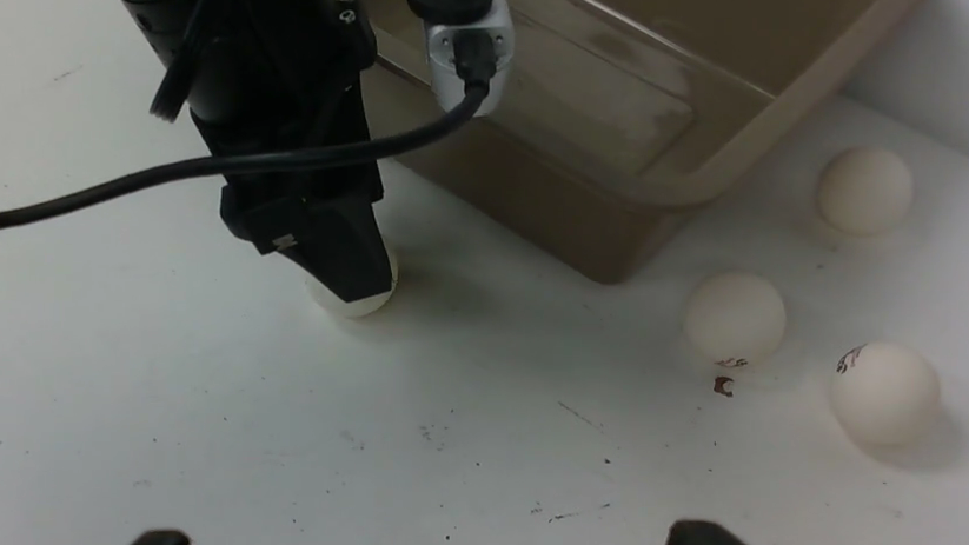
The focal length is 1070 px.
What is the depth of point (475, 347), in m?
0.456
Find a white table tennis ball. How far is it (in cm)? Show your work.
Pixel: (869, 178)
Edge pixels: (865, 147), (865, 234)
Apparent size = 234 - 147 = 87 px
Actual size ~ 3.9 cm
Depth = focal length * actual size / apparent size = 1070 * 3.9 / 87 = 48.0 cm
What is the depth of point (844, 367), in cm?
42.2
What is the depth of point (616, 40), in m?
0.583
